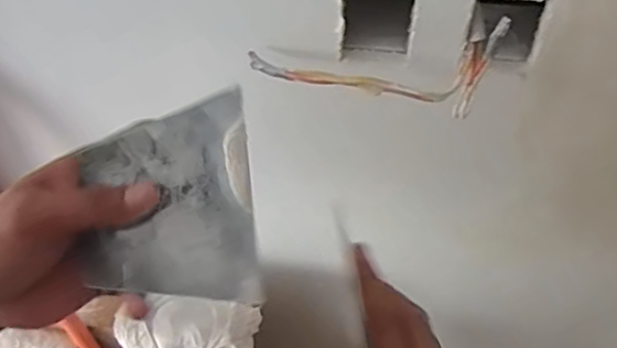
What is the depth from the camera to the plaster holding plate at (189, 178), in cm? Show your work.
Edges: (235, 86), (235, 302)
Physical size across the view ≈ 11.4 cm
Size in pixels = 302 - 86 = 216 px
Focal length ≈ 630 px
Distance from the camera = focal length * physical size / size in pixels = 630 * 11.4 / 216 = 33.2 cm
